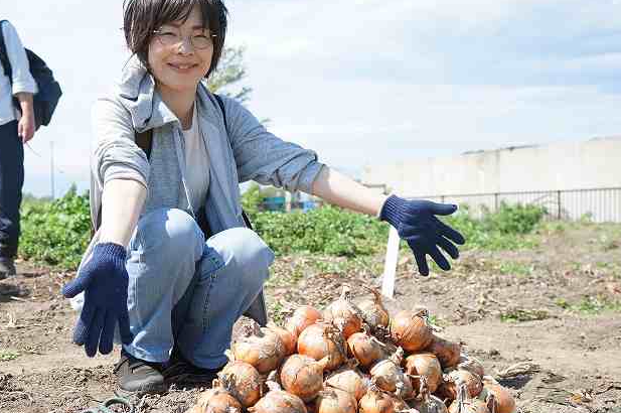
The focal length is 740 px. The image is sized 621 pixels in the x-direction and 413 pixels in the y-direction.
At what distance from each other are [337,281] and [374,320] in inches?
148

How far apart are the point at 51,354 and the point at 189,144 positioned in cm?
166

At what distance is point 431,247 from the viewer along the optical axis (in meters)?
3.03

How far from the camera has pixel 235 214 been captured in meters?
3.29

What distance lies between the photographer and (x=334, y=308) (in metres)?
2.62

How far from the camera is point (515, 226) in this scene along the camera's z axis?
15.5m

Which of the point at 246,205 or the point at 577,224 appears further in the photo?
the point at 577,224

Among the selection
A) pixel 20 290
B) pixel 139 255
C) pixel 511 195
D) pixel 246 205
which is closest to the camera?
pixel 139 255

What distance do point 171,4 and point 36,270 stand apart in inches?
189

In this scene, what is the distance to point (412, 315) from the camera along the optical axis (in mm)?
2696

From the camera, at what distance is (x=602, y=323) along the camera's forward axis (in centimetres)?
497

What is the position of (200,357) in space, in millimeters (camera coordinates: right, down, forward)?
(-464, 637, 3125)

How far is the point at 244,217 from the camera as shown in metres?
3.44

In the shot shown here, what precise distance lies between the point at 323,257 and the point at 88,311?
6274mm

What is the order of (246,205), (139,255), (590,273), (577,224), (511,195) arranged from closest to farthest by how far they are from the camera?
(139,255) < (590,273) < (246,205) < (577,224) < (511,195)

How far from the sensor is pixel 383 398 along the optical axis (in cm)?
233

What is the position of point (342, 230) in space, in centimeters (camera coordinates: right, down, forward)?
(48, 35, 1114)

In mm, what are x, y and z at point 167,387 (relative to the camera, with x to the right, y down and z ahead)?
(-575, 726, 2964)

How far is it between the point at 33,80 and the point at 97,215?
3.44 m

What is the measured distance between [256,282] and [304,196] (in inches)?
875

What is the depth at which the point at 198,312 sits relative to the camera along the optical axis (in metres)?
3.11

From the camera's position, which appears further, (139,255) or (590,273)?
(590,273)

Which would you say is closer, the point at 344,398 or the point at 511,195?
the point at 344,398
